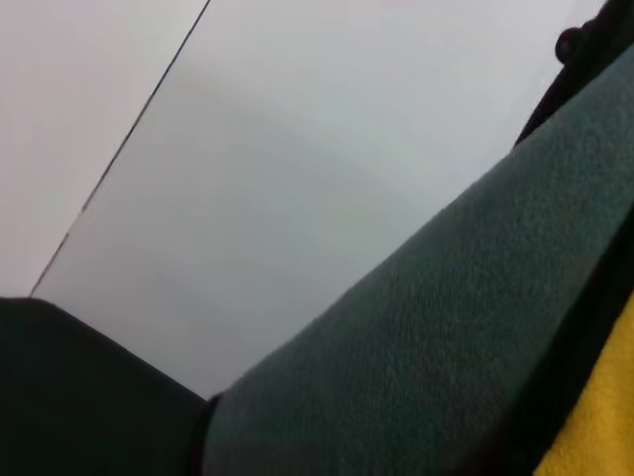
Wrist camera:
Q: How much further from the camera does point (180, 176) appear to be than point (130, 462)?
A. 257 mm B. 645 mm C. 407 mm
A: A
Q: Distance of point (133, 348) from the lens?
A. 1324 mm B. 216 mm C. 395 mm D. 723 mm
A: D
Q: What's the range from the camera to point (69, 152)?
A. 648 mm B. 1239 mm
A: A
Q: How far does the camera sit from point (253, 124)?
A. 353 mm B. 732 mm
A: B
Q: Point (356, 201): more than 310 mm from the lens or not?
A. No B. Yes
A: B
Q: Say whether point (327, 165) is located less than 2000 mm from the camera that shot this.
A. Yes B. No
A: A
